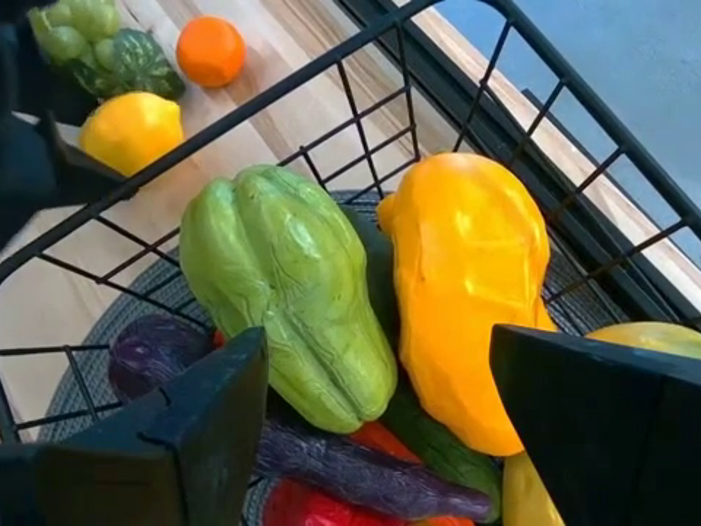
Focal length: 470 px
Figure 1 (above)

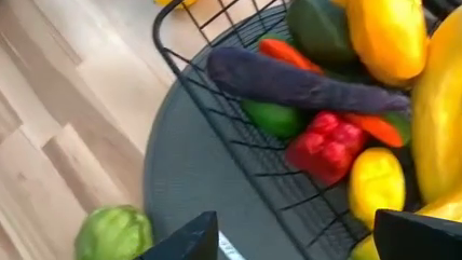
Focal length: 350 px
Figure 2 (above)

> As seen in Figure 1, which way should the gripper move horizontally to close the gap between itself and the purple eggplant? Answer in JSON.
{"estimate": "left"}
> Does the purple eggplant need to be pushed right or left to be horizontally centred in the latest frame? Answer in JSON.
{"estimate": "left"}
